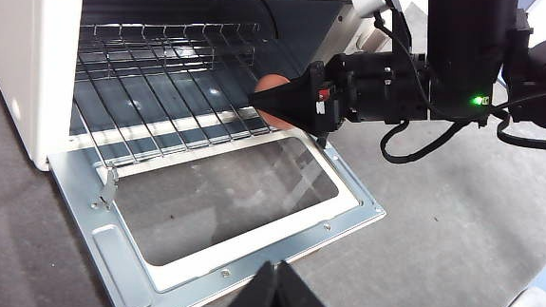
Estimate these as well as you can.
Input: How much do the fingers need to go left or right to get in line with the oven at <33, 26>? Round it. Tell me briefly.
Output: 15 centimetres left or so.
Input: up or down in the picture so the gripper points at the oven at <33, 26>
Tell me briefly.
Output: It has to go up to point at the oven at <33, 26>.
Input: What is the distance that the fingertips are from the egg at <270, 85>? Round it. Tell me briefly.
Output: 34 centimetres.
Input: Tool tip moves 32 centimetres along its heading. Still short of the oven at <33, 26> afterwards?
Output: no
